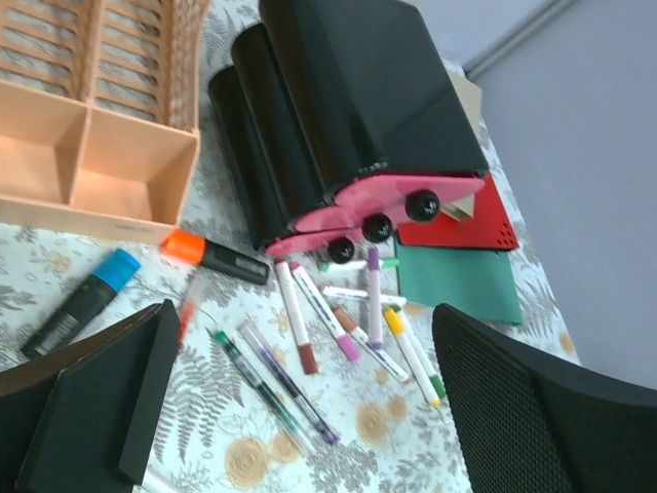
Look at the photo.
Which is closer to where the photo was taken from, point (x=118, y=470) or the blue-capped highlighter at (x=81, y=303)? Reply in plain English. It looks like point (x=118, y=470) is nearer.
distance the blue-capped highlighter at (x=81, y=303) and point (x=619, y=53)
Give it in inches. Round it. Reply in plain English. Straight line: 35 in.
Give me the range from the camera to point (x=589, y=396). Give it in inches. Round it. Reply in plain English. Point (x=589, y=396) sits about 3 in away.
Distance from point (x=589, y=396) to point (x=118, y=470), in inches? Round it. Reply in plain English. The distance is about 4 in.
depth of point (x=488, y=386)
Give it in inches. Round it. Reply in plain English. Roughly 4 in from the viewpoint.
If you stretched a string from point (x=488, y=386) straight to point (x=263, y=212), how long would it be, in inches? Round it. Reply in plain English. I get 13 in.
